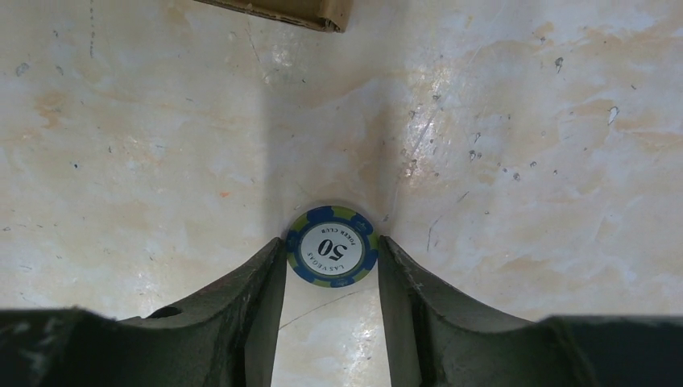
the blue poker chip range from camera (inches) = 6
